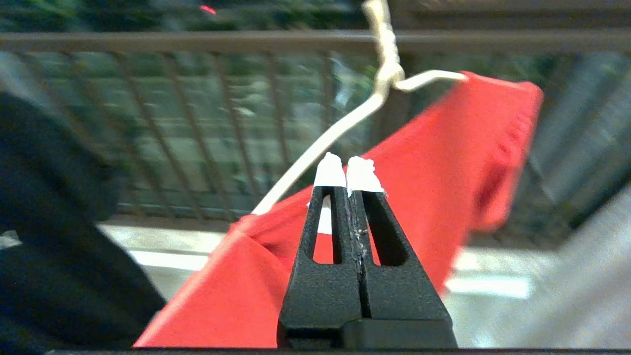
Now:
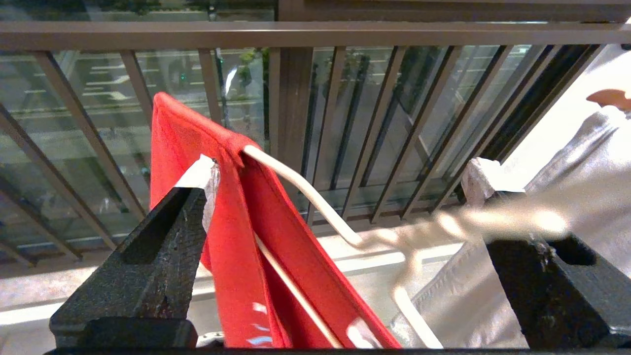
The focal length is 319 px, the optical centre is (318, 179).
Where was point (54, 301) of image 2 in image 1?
[182, 252]
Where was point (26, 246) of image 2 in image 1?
[175, 207]
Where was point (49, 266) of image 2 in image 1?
[185, 225]
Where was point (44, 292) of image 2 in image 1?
[178, 244]
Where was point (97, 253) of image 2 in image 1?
[218, 221]
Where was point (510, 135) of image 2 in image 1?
out of view
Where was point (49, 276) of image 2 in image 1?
[183, 233]
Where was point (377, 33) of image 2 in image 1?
[480, 46]
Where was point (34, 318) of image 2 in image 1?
[168, 266]
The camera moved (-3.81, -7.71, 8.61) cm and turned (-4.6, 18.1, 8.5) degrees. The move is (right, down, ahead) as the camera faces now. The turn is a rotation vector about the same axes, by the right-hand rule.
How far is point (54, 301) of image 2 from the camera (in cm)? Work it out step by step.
Same point in image 1: (182, 252)
Lens distortion: small
Without the rotation = (182, 252) rotated by (4.6, -18.1, -8.5) degrees = (58, 269)
Disparity in y = 269 - 301 = -32 px
Pixels from centre = 269 - 179 = 90 px
Depth = (focal length · move down - pixels from centre · move ahead) / disparity = (319 · (-7.71) - 90 · 8.61) / (-32) = (-2459.49 - 774.9) / (-32) = -3234.39 / (-32) = 101.1 cm
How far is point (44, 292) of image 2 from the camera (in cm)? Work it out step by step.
Same point in image 1: (178, 244)
Lens distortion: small
Without the rotation = (178, 244) rotated by (4.6, -18.1, -8.5) degrees = (50, 261)
Disparity in y = 261 - 292 = -31 px
Pixels from centre = 261 - 179 = 82 px
Depth = (focal length · move down - pixels from centre · move ahead) / disparity = (319 · (-7.71) - 82 · 8.61) / (-31) = (-2459.49 - 706.02) / (-31) = -3165.51 / (-31) = 102.1 cm
